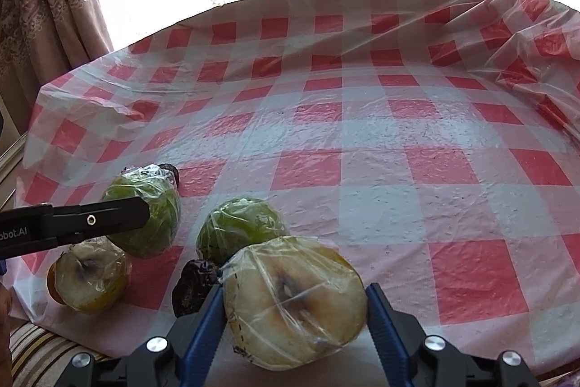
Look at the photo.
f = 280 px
**For my lab report, what is the width of the pale yellow fruit @ (294, 301)?**
5.9cm

**Is the pale yellow fruit @ (294, 301) or is the green fruit @ (242, 222) the farther one from the camera?**
The green fruit

**Please give distance of the pale yellow fruit @ (294, 301) from the green fruit @ (242, 222).**
6.4cm

